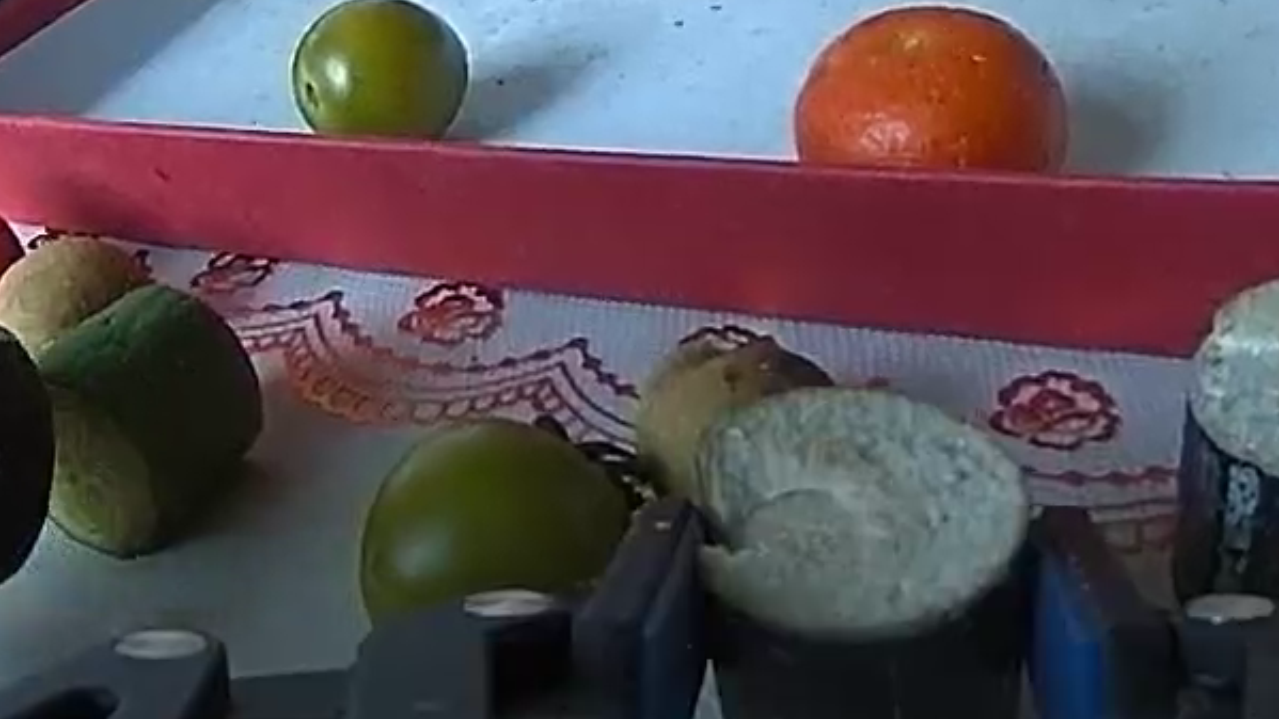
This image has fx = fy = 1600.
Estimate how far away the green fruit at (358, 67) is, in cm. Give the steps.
Real size ≈ 3.5 cm
Opposite edges: (293, 67), (468, 67)
Size in the image = 468 - 293 = 175 px
Distance = focal length × real size / size in the image = 1600 × 3.5 / 175 = 32.0 cm
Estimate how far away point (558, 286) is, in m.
0.26
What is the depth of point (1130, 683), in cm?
9.9
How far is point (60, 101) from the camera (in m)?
0.35
